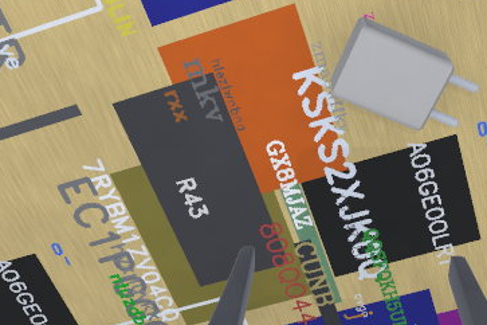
Side offset from my fingertips to the charger?
right by 0.023 meters
Forward distance along the gripper's pointing direction, fingertips to the charger?
0.131 meters
Please estimate the fingertips' distance from the spot at pixel (315, 222).
0.176 meters
Looking through the gripper camera, what's the vertical distance between the gripper's aim line and the charger?
up by 0.013 meters
